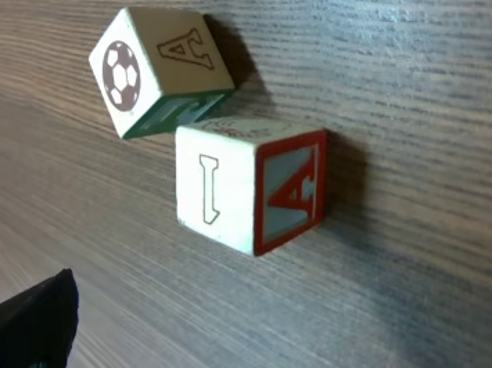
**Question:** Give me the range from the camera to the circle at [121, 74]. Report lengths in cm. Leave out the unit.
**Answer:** 13.6

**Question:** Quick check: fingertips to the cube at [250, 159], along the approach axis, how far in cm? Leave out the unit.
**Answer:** 2.3

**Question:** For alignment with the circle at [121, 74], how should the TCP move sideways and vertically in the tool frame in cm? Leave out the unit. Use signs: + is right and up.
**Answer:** [-5.2, 3.2]

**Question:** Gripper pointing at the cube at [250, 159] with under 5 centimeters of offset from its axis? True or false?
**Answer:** true

